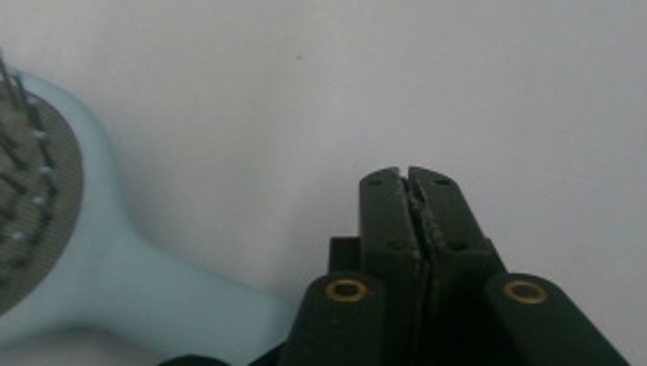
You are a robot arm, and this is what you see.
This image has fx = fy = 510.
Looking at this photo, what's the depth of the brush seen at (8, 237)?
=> about 4.4 in
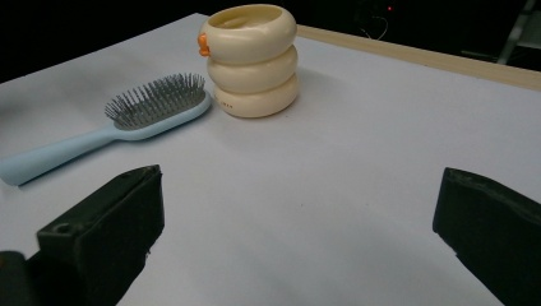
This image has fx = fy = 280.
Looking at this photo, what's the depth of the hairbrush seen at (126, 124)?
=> about 11.9 in
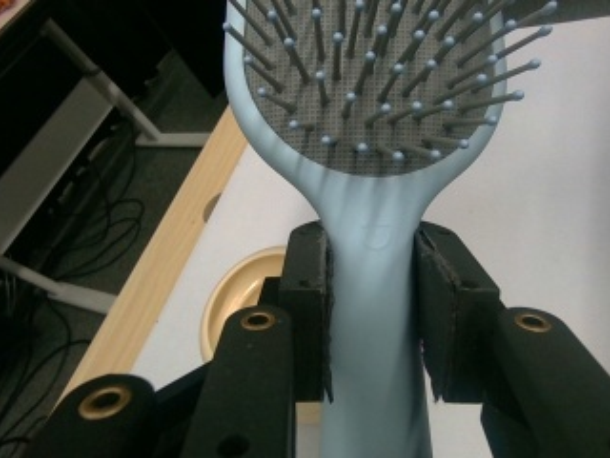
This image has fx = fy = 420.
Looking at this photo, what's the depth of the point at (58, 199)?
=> about 78.4 in
